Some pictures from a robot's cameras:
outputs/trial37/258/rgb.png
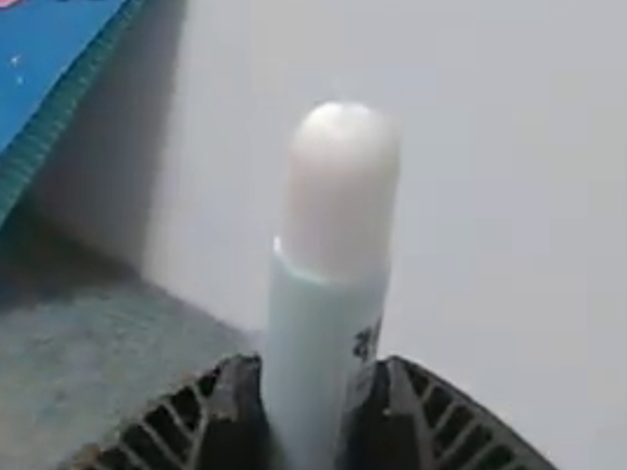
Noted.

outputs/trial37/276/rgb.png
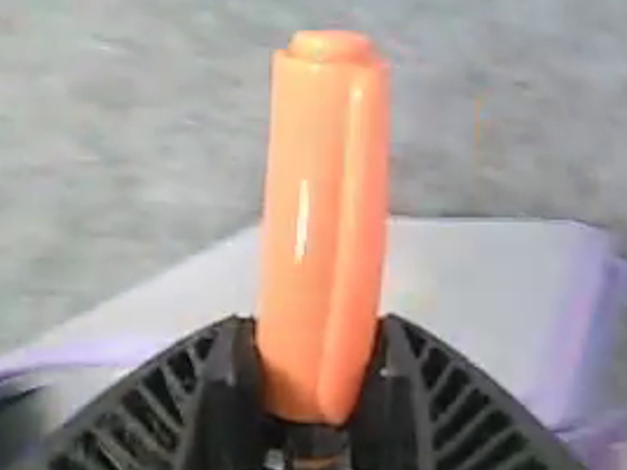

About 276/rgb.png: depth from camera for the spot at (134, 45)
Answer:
462 millimeters
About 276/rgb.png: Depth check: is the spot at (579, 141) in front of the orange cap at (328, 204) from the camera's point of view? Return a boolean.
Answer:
False
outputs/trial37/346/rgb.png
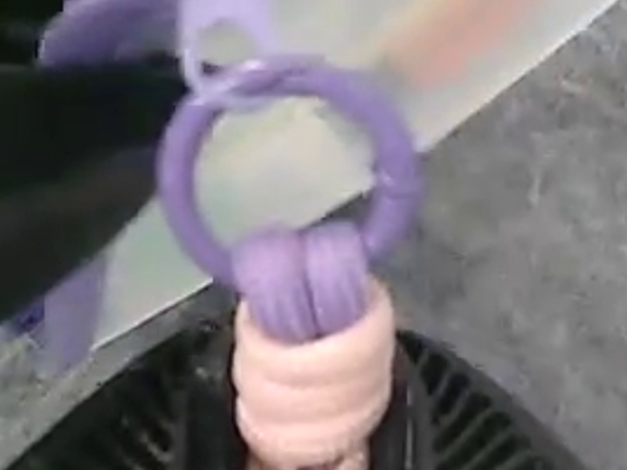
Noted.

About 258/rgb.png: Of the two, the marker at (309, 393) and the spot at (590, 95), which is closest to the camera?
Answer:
The marker at (309, 393)
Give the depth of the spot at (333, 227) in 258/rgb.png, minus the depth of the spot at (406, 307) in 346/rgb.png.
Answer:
-208 millimeters
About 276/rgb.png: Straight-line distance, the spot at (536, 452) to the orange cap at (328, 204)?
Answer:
35 millimeters
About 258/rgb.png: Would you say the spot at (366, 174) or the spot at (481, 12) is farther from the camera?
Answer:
The spot at (481, 12)
